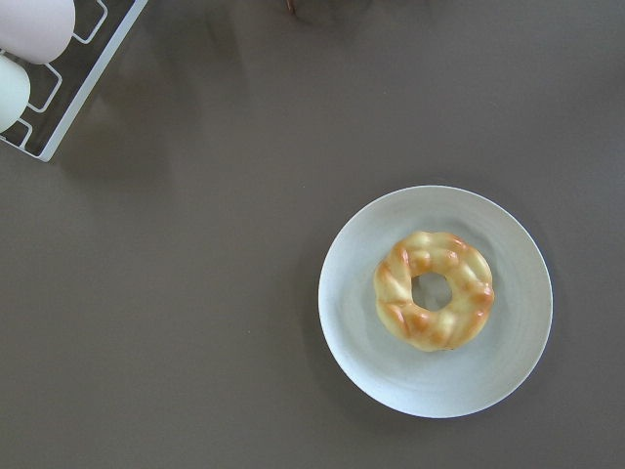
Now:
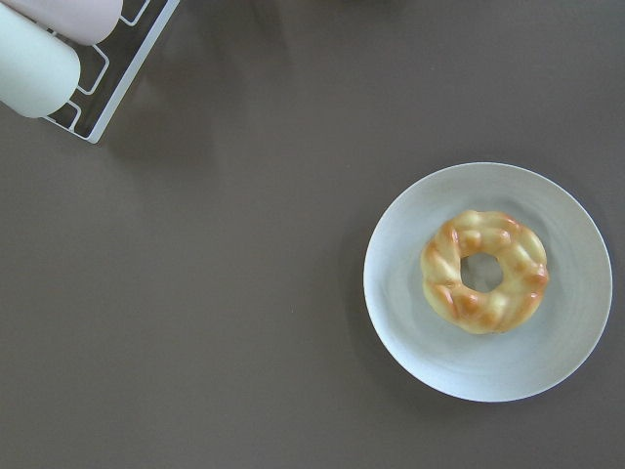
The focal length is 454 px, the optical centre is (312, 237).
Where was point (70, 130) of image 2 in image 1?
[21, 148]
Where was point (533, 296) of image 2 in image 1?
[480, 314]
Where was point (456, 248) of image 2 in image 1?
[407, 268]
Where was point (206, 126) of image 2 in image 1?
[162, 145]
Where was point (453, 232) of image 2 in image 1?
[404, 252]
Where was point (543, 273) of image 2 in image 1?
[489, 291]
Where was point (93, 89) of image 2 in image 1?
[45, 107]
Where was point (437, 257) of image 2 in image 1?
[388, 277]
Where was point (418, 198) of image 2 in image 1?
[371, 219]
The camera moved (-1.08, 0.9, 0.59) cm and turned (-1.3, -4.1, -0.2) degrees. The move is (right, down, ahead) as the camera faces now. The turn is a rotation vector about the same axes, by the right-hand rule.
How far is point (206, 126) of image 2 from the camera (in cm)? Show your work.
Same point in image 1: (162, 145)
Lens distortion: small
Without the rotation = (162, 145) rotated by (1.3, 4.1, 0.2) degrees = (197, 136)
Shift in y = 136 - 126 = 10 px
Pixels from centre = 136 - 237 = -101 px
Depth = (focal length × move down - pixels from centre × move ahead) / shift = (454 × 0.9 - (-101) × 0.59) / 10 = (408.6 - (-59.59)) / 10 = 468.19 / 10 = 46.8 cm
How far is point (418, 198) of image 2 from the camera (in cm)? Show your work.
Same point in image 1: (371, 219)
Lens distortion: small
Without the rotation = (371, 219) rotated by (1.3, 4.1, 0.2) degrees = (405, 209)
Shift in x = 405 - 418 = -13 px
Pixels from centre = 405 - 312 = 93 px
Depth = (focal length × move right - pixels from centre × move ahead) / shift = (454 × (-1.08) - 93 × 0.59) / (-13) = (-490.32 - 54.87) / (-13) = -545.19 / (-13) = 41.9 cm
